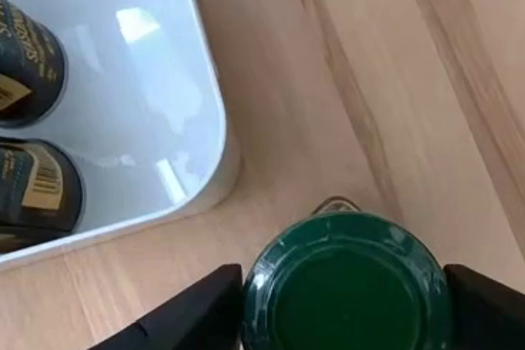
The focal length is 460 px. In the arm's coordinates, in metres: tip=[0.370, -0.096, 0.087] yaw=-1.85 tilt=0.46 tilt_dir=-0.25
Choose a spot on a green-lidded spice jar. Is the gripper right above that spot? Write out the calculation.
Green-lidded spice jar: pixel (344, 317)
Spot straight below the gripper: (344, 291)
Offset right in the picture ~ -0.001 m
Offset up in the picture ~ -0.003 m
Picture right, in the arm's axes = (cos(yaw), sin(yaw)) = (cos(-1.85), sin(-1.85)) = (-0.276, -0.961)
Picture up, in the arm's axes = (-sin(yaw), cos(yaw)) = (0.961, -0.276)
Move = offset right * picture right + offset up * picture up = -0.001 * (-0.276, -0.961) + (-0.003) * (0.961, -0.276) = (-0.003, 0.002) m
Goal = tip + move = (0.370, -0.096) + (-0.003, 0.002) = (0.367, -0.094) m
Length of the move = sqrt((-0.003)**2 + 0.002**2) = 0.004 m
Lined up (within 0.02 m)? 0.004 < 0.02, so yes
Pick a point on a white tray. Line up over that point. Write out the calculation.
White tray: pixel (206, 135)
Spot straight below the gripper: (344, 291)
Offset right in the picture ~ -0.053 m
Offset up in the picture ~ 0.062 m
Picture right, in the arm's axes = (cos(yaw), sin(yaw)) = (cos(-1.85), sin(-1.85)) = (-0.276, -0.961)
Picture up, in the arm's axes = (-sin(yaw), cos(yaw)) = (0.961, -0.276)
Move = offset right * picture right + offset up * picture up = -0.053 * (-0.276, -0.961) + 0.062 * (0.961, -0.276) = (0.074, 0.034) m
Goal = tip + move = (0.370, -0.096) + (0.074, 0.034) = (0.444, -0.062) m
Length of the move = sqrt(0.074**2 + 0.034**2) = 0.081 m
Lined up before the move (within 0.02 m)? 0.081 >= 0.02, so no
